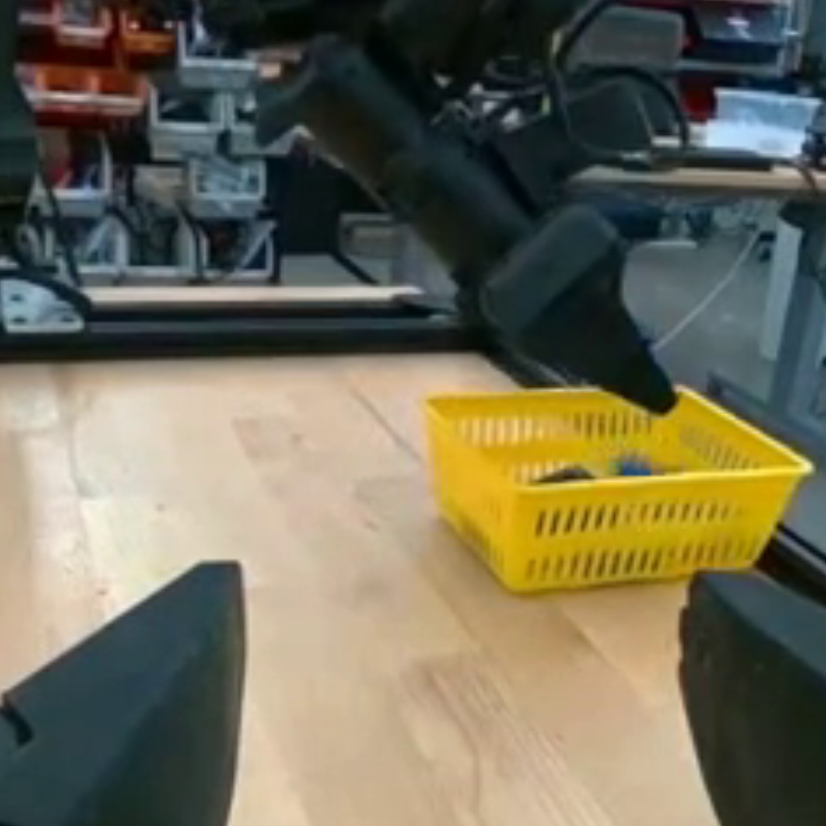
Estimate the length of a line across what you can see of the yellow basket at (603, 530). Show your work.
Physical span ≈ 16.3 cm
Edges: (439, 496), (806, 474)
Span in the image = √((806 − 439)² + (496 − 474)²) = 368 px
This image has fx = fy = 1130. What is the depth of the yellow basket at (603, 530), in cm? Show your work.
Depth = focal length × physical span ÷ span in the image = 1130 × 16.3 ÷ 368 = 50.1 cm
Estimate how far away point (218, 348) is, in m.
0.763
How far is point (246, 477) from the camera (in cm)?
58.1
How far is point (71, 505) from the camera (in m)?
0.535
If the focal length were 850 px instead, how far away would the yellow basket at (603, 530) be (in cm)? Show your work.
Depth = focal length × physical span ÷ span in the image = 850 × 16.3 ÷ 368 = 37.6 cm
